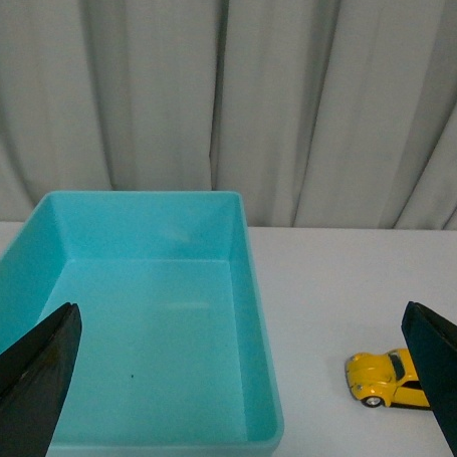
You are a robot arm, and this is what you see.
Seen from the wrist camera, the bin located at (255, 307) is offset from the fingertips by 3.6 centimeters to the right.
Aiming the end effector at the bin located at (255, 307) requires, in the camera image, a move down.
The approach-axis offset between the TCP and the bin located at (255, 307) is 16.3 centimeters.
